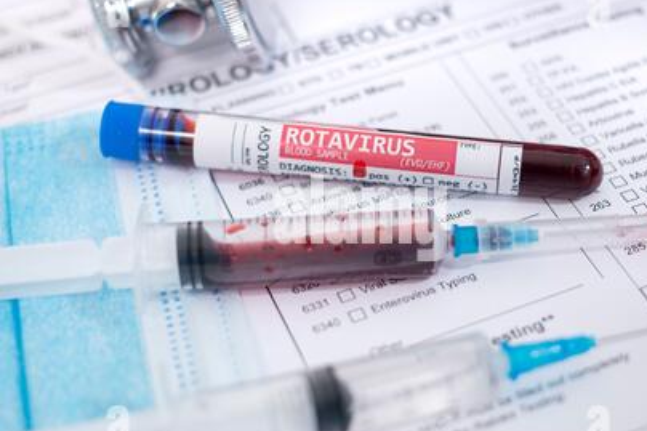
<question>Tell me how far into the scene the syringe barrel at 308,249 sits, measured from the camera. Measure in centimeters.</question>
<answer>25.6 centimeters</answer>
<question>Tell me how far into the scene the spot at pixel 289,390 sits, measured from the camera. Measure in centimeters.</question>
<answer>24.3 centimeters</answer>
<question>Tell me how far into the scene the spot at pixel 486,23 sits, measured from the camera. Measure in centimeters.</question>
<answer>30.6 centimeters</answer>
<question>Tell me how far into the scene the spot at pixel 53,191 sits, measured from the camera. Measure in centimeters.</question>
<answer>27.8 centimeters</answer>
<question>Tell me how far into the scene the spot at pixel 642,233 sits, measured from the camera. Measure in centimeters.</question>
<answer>26.5 centimeters</answer>
